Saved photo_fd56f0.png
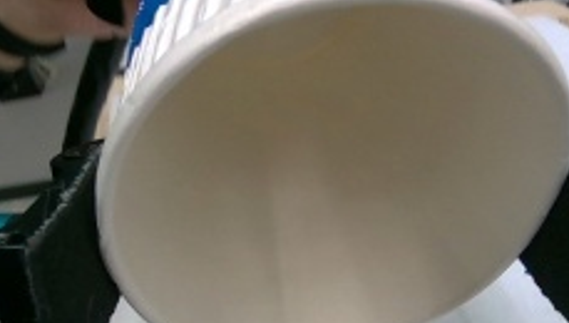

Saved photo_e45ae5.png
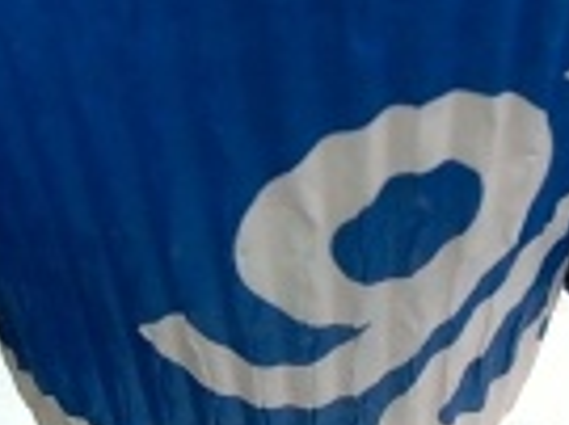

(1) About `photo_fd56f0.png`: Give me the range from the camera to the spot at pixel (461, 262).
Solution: The camera is 3.7 inches from the spot at pixel (461, 262).
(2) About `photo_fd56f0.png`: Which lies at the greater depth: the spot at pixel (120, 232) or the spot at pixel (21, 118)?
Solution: The spot at pixel (21, 118) is farther.
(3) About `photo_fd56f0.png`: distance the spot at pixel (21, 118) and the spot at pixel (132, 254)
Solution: That's roughly 86.5 inches.
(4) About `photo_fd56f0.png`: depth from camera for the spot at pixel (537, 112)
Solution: Estimated at 3.0 inches.
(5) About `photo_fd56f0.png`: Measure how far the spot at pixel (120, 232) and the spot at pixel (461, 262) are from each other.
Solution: Around 2.2 inches.
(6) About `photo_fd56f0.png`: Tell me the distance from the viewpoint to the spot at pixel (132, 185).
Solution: The depth is 3.0 inches.
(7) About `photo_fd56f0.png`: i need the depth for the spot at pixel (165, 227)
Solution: I'd say 3.2 inches.
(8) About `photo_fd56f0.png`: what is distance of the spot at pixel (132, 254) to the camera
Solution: Somewhere near 3.1 inches.
